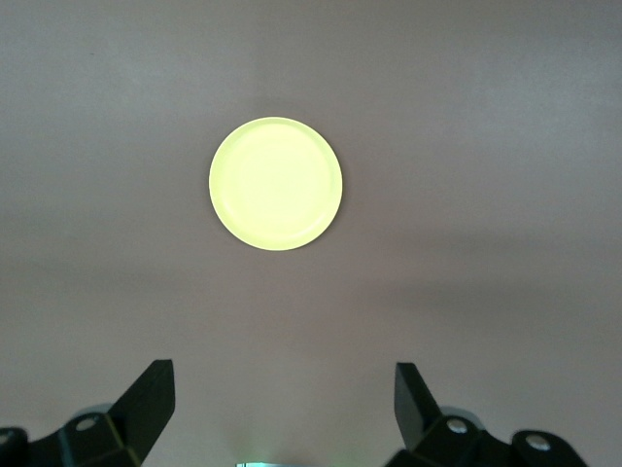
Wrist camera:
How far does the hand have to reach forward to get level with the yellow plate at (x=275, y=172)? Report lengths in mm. ~378 mm.
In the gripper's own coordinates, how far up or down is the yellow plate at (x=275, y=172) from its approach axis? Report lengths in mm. Up by 104 mm.
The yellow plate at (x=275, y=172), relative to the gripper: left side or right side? Left.
